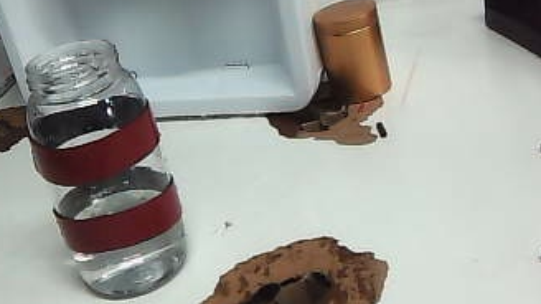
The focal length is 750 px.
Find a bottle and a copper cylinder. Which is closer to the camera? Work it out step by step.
Bottle: at (91, 124), depth: about 36.0 cm
Copper cylinder: at (343, 25), depth: about 53.0 cm
Depths: 36.0 < 53.0
Closer: bottle
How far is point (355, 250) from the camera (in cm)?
39.3
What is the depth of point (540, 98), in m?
0.496
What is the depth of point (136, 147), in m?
0.370
